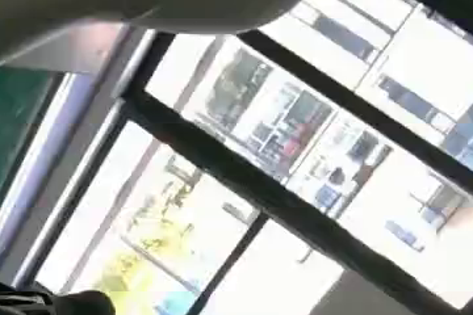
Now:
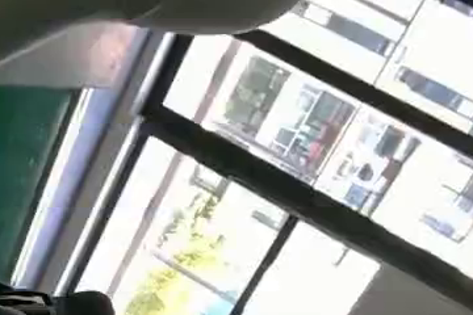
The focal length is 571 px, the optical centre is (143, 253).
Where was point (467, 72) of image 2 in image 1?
[442, 85]
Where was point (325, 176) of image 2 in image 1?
[298, 175]
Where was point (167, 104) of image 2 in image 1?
[149, 89]
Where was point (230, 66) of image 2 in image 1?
[215, 57]
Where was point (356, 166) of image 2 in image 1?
[329, 168]
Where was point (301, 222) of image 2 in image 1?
[271, 220]
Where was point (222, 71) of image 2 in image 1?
[207, 61]
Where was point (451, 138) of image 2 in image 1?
[422, 150]
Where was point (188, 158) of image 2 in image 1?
[165, 145]
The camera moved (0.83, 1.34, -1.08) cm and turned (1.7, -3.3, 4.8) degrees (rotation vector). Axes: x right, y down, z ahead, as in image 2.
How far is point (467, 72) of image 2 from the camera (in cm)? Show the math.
In image 1: (442, 85)
Lens distortion: small
Without the rotation = (442, 85) rotated by (-1.7, 3.3, -4.8) degrees = (467, 72)
Shift in x = 467 − 467 = 0 px, too small to triangulate
Estimated depth ≈ 299.6 cm
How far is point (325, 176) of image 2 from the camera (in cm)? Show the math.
In image 1: (298, 175)
Lens distortion: small
Without the rotation = (298, 175) rotated by (-1.7, 3.3, -4.8) degrees = (327, 177)
Shift in x = 327 − 325 = 2 px, too small to triangulate
Estimated depth ≈ 341.8 cm
